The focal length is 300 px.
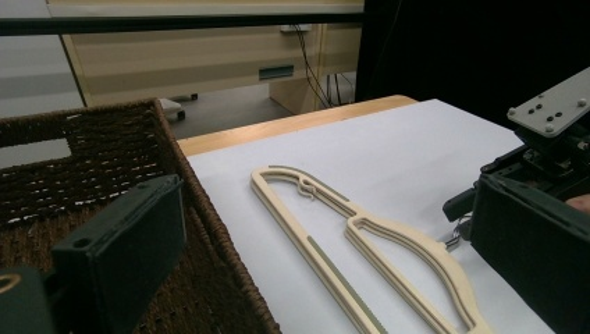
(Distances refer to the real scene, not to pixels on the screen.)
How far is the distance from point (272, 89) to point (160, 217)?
2.239 meters

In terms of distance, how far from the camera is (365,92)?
5.540 feet

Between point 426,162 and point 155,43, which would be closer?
point 426,162

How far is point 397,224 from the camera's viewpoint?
34.6 cm

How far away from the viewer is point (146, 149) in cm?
35.3

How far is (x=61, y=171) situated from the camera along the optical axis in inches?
12.52

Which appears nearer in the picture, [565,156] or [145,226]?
[145,226]

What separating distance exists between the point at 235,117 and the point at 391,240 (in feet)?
5.791

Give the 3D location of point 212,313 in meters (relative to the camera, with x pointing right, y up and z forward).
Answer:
(-0.067, -0.122, 0.247)

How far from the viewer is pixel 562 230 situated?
6.4cm

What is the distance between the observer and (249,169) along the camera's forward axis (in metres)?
0.438

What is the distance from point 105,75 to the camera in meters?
1.241

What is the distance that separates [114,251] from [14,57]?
1418 millimetres

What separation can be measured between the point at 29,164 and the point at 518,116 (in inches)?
19.06

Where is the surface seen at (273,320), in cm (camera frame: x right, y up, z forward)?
(-0.9, -6.6, 12.7)

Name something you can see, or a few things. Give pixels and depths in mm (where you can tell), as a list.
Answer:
- brown wicker basket (84, 160): 325 mm
- hanger (404, 244)

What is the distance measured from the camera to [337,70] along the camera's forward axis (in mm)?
1829

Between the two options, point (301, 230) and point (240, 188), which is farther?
point (240, 188)
